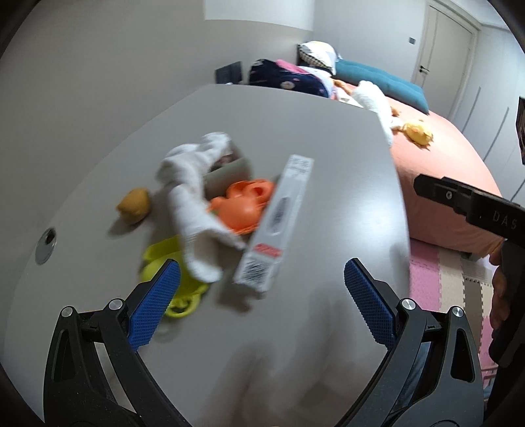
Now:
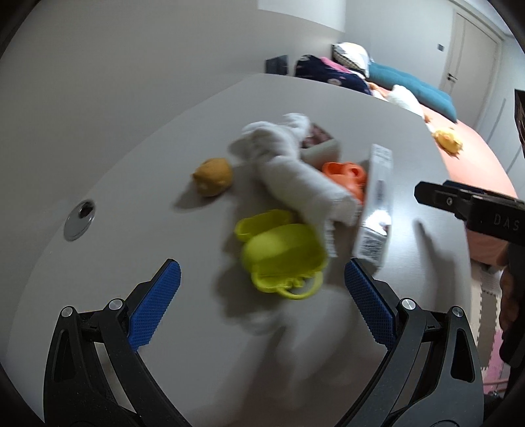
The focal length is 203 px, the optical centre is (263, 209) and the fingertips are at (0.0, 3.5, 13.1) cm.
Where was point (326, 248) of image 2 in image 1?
[198, 275]
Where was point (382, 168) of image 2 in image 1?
[293, 183]
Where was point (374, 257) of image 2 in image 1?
[260, 281]
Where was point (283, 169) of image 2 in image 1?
[173, 201]
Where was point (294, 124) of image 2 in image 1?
[210, 145]
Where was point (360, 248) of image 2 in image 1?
[242, 273]
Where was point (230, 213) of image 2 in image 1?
[147, 238]
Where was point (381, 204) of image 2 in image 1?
[278, 225]
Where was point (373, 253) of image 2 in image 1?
[257, 277]
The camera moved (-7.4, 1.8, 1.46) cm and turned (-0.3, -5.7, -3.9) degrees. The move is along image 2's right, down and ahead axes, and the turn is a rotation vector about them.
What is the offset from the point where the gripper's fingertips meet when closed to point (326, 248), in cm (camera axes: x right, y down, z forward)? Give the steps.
Same point in image 1: (198, 275)
Lens distortion: too large to triangulate
Estimated depth: about 11.6 cm
Right of the camera: about 3.8 cm
Down from the camera: about 2.3 cm
From the fingertips = (right, down, depth) - fingertips = (3.8, 2.3, 11.6) - (0.0, 3.5, 13.1) = (3.8, -1.2, -1.5) cm
Between the fingers? maybe
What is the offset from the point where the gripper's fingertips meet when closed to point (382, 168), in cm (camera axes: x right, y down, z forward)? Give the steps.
Same point in image 1: (293, 183)
Lens distortion: too large to triangulate
Estimated depth: about 18.6 cm
Right of the camera: about 12.6 cm
Down from the camera: about -4.3 cm
From the fingertips = (right, down, depth) - fingertips = (12.6, -4.3, 18.6) - (0.0, 3.5, 13.1) = (12.6, -7.8, 5.5) cm
Between the fingers? no
